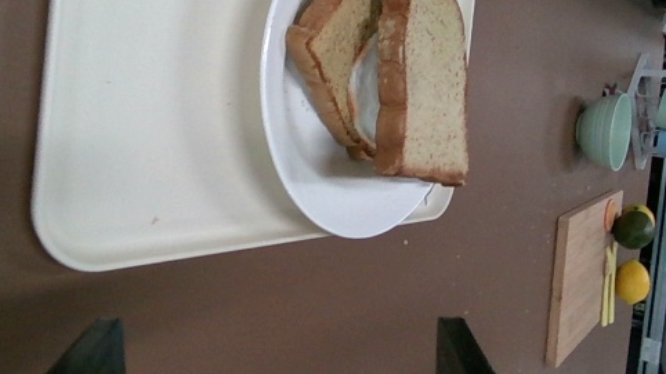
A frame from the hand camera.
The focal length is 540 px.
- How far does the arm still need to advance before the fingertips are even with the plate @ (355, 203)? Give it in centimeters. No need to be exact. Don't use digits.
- Twenty-three centimetres.
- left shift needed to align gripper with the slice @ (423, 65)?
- Nope.
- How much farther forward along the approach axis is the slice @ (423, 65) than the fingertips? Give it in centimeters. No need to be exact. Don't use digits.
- Nineteen centimetres.
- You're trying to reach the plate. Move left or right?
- Right.
